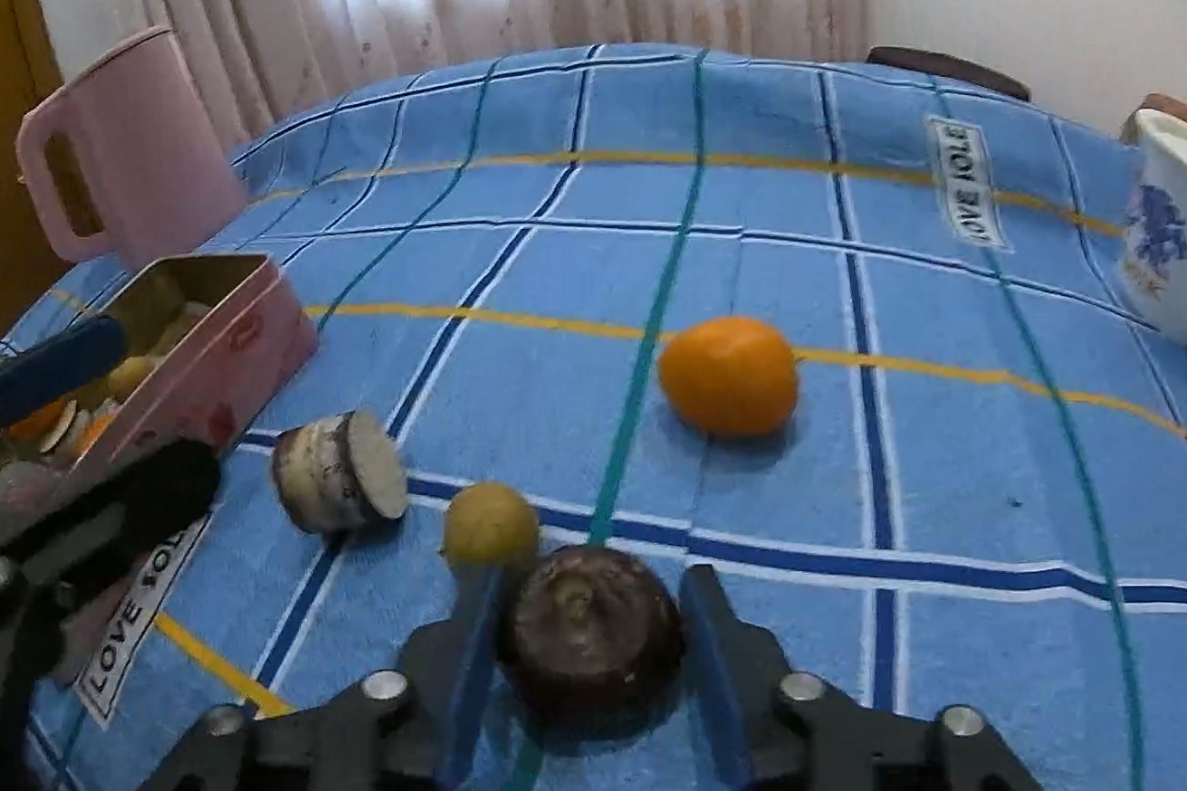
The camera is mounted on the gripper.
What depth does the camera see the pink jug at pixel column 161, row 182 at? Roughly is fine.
33 cm
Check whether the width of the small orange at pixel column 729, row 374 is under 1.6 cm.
no
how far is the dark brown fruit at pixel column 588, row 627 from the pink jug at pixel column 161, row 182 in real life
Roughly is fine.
50 cm
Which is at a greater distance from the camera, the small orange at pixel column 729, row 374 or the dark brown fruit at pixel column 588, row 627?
the small orange
